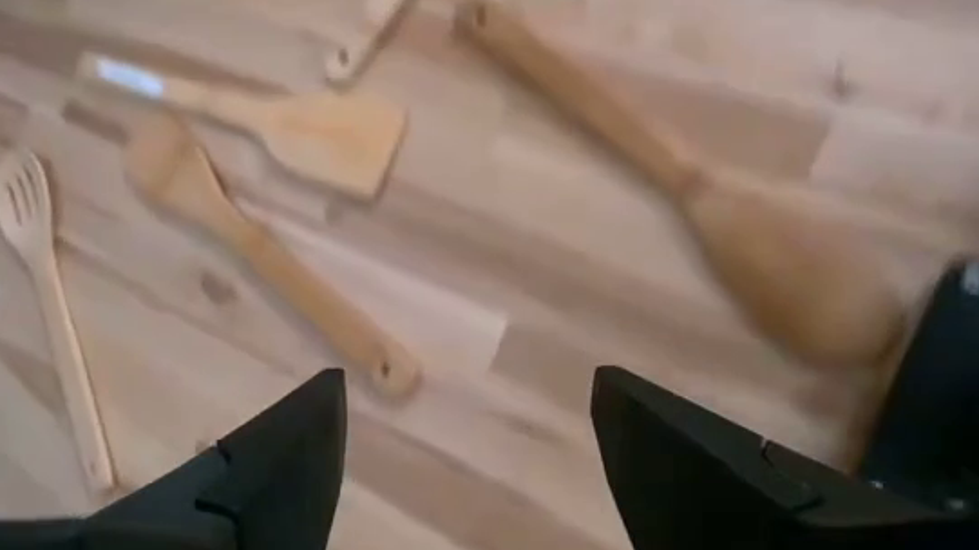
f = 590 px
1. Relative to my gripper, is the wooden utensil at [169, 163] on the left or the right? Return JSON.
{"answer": "left"}
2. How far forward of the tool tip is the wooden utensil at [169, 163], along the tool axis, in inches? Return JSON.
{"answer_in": 14}
